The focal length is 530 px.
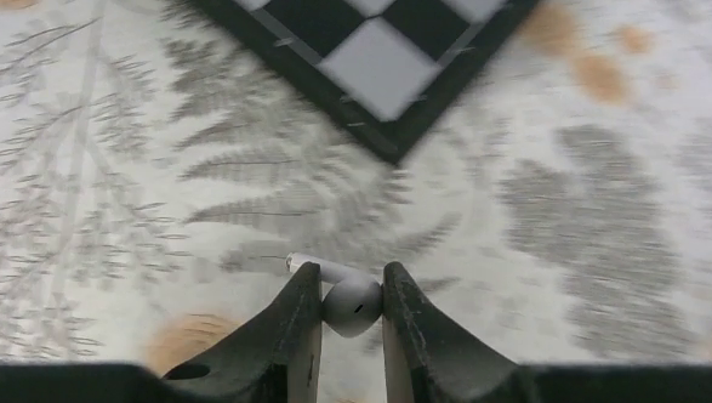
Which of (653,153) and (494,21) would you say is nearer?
(494,21)

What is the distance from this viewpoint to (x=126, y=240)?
0.192m

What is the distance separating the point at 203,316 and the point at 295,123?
88 millimetres

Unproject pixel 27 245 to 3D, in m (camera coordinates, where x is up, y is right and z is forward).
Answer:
(-0.016, -0.116, 0.184)

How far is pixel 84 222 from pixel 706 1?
361 millimetres

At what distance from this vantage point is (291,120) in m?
0.225

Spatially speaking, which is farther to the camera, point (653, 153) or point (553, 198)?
point (653, 153)

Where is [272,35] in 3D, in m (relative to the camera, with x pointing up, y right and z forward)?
(0.067, -0.034, 0.213)

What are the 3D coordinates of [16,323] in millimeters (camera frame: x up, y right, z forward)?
(-41, -115, 175)

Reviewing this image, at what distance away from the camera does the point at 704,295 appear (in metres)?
0.242

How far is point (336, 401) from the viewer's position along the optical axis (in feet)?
0.621

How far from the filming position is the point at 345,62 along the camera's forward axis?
0.217m

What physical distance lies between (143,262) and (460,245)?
0.413 feet

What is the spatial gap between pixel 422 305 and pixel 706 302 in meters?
0.201

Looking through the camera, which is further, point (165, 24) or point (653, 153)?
point (653, 153)

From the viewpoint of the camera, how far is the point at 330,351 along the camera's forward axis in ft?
0.640

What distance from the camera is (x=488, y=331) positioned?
8.34 inches

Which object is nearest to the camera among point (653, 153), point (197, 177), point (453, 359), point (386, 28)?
point (453, 359)

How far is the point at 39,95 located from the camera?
0.204m

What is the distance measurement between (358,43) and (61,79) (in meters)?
0.121

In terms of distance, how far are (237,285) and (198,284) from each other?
1.4cm

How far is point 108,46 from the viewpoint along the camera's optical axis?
0.218 metres

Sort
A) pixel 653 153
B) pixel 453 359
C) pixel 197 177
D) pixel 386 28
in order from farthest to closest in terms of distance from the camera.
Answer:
pixel 653 153 → pixel 386 28 → pixel 197 177 → pixel 453 359
